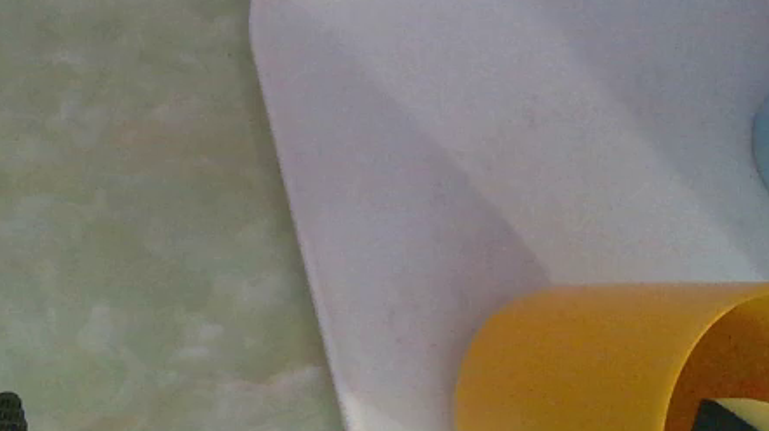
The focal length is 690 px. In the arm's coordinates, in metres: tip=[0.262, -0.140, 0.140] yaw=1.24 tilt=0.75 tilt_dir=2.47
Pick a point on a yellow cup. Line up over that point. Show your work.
Yellow cup: at (583, 383)
Going straight down, the gripper lands at: (237, 341)
Error right in the picture ≈ 0.075 m
Error up in the picture ≈ -0.007 m
Picture right, in the arm's axes = (cos(yaw), sin(yaw)) = (cos(1.24), sin(1.24)) = (0.325, 0.946)
Picture up, in the arm's axes = (-sin(yaw), cos(yaw)) = (-0.946, 0.325)
Move = error right × picture right + error up × picture up = 0.075 × (0.325, 0.946) + (-0.007) × (-0.946, 0.325) = (0.031, 0.069) m
Goal = tip + move = (0.262, -0.140) + (0.031, 0.069) = (0.293, -0.071) m
Length of the move = √(0.031² + 0.069²) = 0.076 m
Already lined up (within 0.02 m)? 0.076 ≥ 0.02, so no
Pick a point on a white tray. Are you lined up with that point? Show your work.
White tray: at (514, 98)
Going straight down, the gripper lands at: (237, 341)
Error right in the picture ≈ 0.099 m
Error up in the picture ≈ 0.088 m
Picture right, in the arm's axes = (cos(yaw), sin(yaw)) = (cos(1.24), sin(1.24)) = (0.325, 0.946)
Picture up, in the arm's axes = (-sin(yaw), cos(yaw)) = (-0.946, 0.325)
Move = error right × picture right + error up × picture up = 0.099 × (0.325, 0.946) + 0.088 × (-0.946, 0.325) = (-0.051, 0.122) m
Goal = tip + move = (0.262, -0.140) + (-0.051, 0.122) = (0.211, -0.018) m
Length of the move = √((-0.051)² + 0.122²) = 0.132 m
Lined up (within 0.02 m)? 0.132 ≥ 0.02, so no
